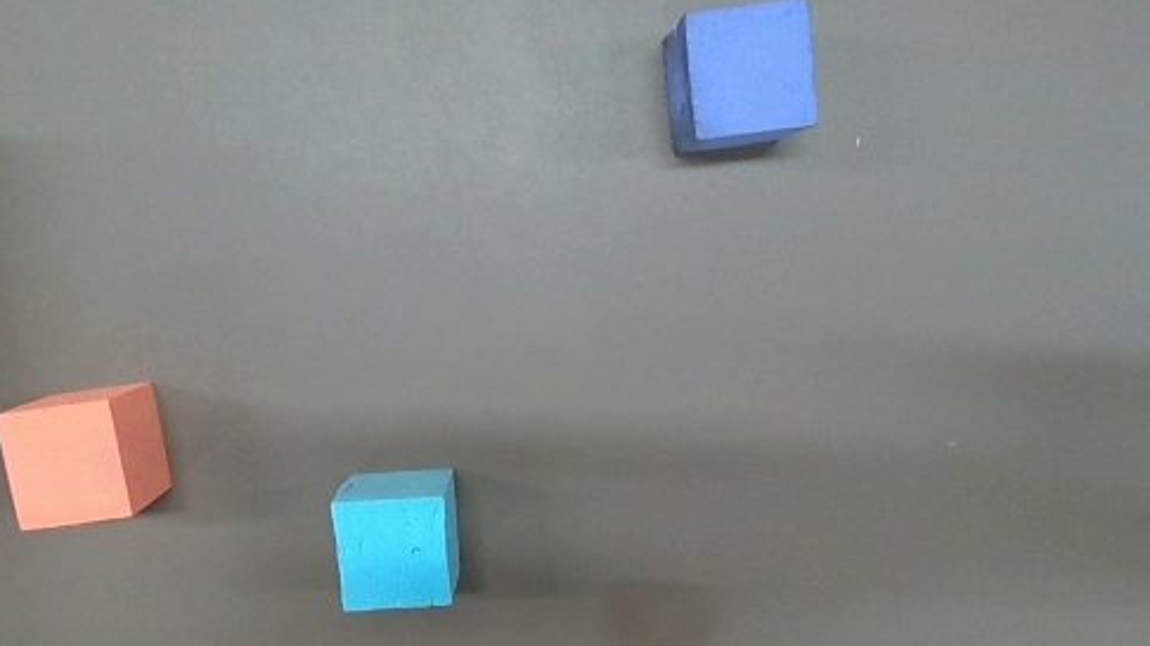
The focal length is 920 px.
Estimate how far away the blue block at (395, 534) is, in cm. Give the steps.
Actual size ≈ 7.4 cm
Edge pixels: (392, 472), (399, 606)
Apparent size = sqrt((399 - 392)^2 + (606 - 472)^2) = 134 px
Distance = focal length * actual size / apparent size = 920 * 7.4 / 134 = 50.8 cm
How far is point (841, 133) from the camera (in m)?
0.49
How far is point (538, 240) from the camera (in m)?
0.50
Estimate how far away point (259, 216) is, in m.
0.50
